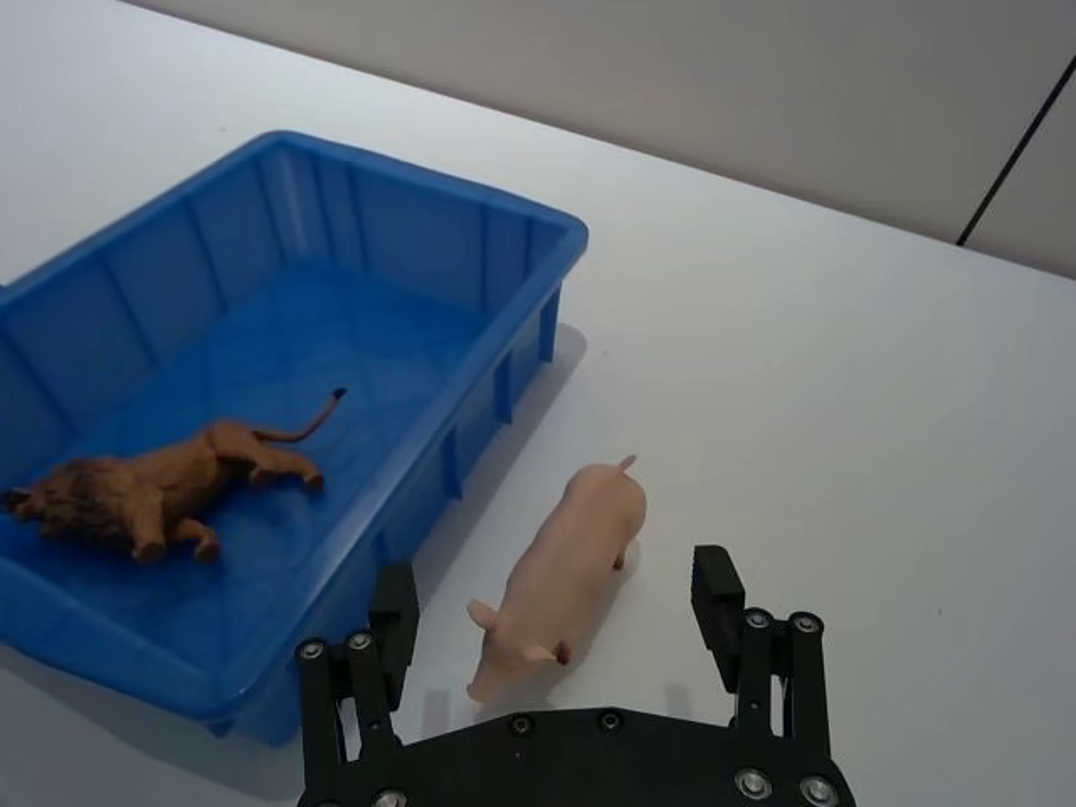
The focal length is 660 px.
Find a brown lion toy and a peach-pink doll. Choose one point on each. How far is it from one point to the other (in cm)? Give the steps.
Brown lion toy: pixel (140, 481), depth ≈ 23.6 cm
Peach-pink doll: pixel (567, 560), depth ≈ 21.6 cm
Gap across the image ≈ 15.4 cm
Depth gap = 23.6 - 21.6 = 2.0 cm
Total distance = √(gap across the image² + depth gap²) = √(15.4² + 2.0²) = 15.5 cm
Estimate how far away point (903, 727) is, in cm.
23.0
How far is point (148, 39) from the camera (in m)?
0.566
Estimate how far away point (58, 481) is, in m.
0.231
